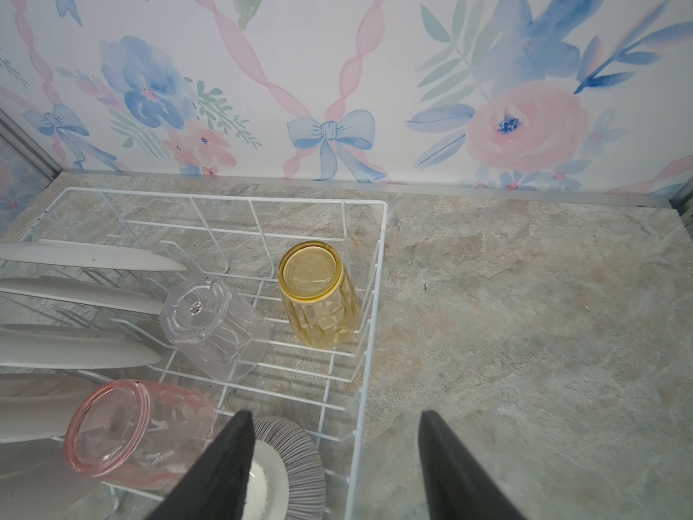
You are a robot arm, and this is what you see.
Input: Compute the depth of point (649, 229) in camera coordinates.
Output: 39 centimetres
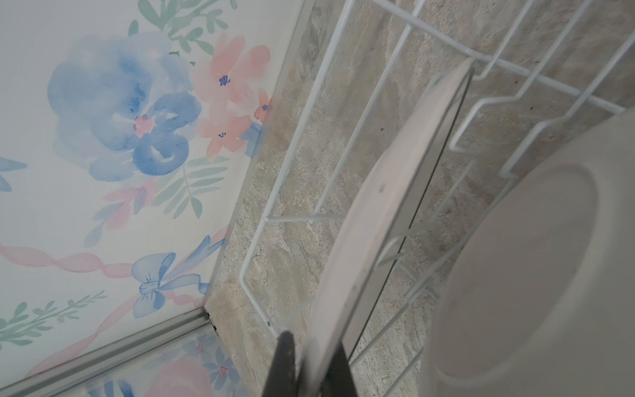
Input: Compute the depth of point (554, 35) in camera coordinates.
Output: 18 centimetres
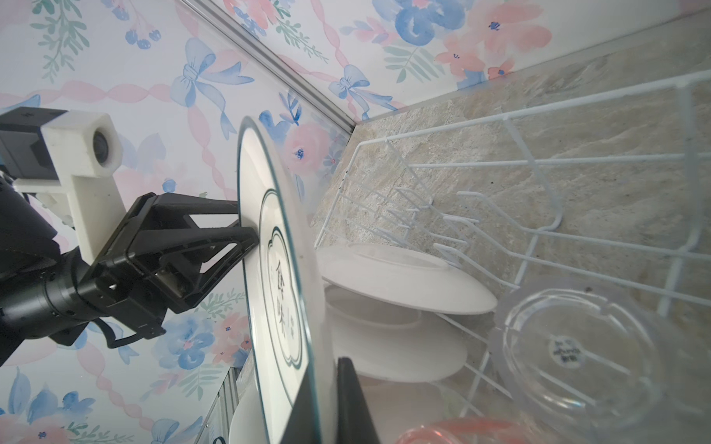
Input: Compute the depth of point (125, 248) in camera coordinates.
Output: 16 centimetres
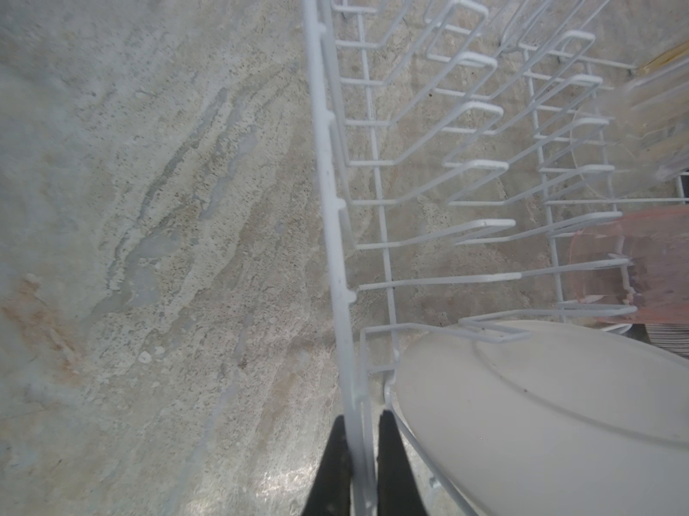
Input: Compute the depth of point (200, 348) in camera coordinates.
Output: 17 centimetres
